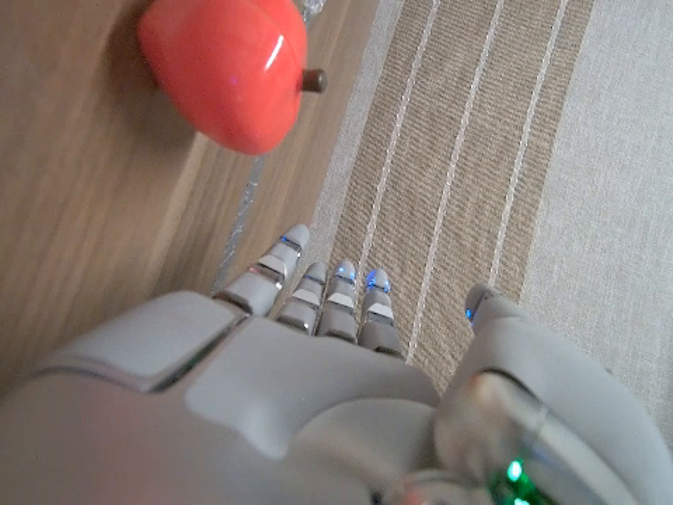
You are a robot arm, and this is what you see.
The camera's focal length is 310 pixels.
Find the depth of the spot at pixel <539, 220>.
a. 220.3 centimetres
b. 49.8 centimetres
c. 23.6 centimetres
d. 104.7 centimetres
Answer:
b
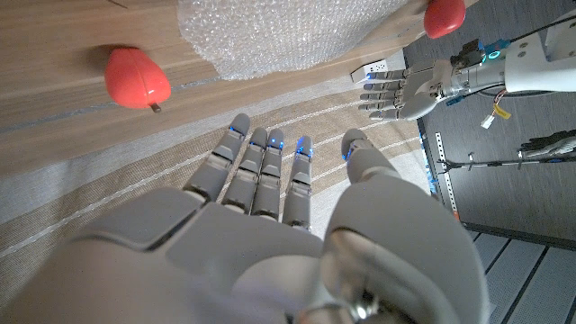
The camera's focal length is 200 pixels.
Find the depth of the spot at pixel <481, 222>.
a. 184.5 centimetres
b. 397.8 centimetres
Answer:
a
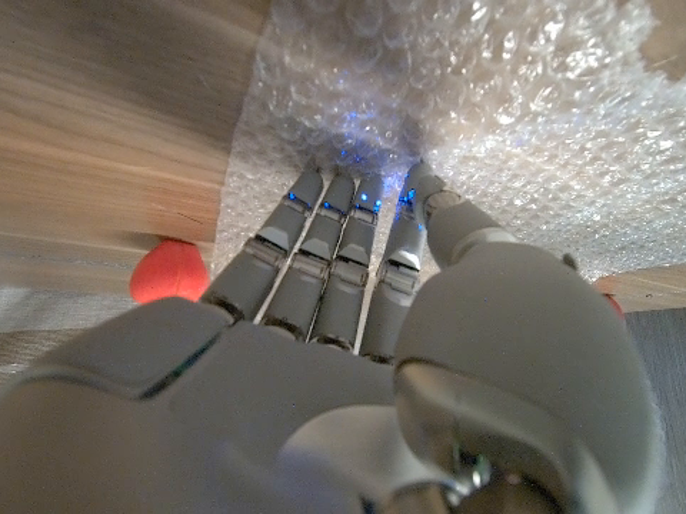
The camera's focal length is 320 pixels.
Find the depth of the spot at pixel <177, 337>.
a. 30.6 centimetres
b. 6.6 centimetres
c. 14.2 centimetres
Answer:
b
